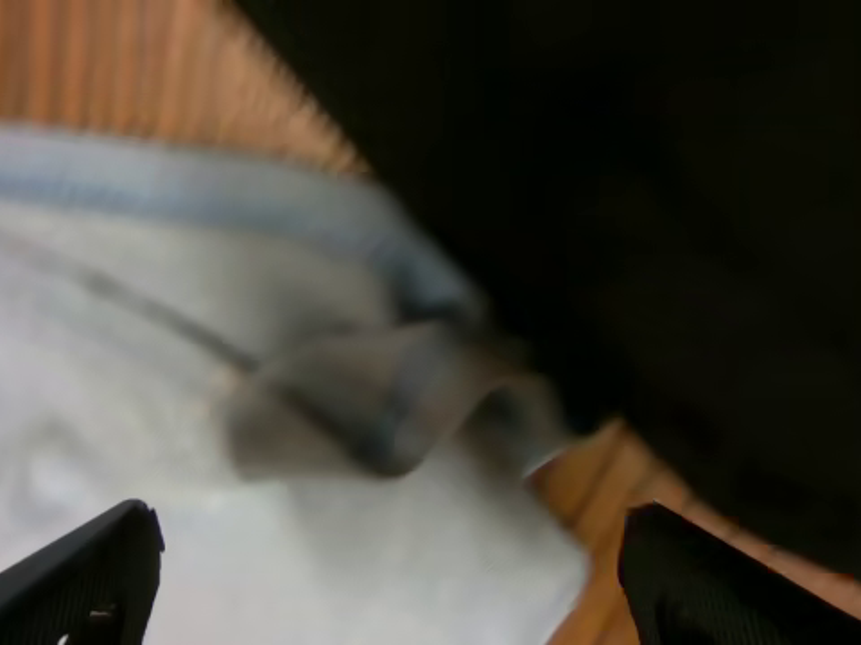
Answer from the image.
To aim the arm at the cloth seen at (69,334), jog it 7 centimeters to the left and 2 centimeters up.
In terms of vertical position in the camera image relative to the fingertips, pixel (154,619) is further down.
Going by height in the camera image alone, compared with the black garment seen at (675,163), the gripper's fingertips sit lower.
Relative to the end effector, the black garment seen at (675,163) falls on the right.
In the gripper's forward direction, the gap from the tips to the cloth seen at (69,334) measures 4 centimeters.
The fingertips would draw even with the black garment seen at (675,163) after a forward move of 2 centimeters.
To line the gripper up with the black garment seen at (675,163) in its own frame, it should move 5 centimeters to the right and 6 centimeters up.
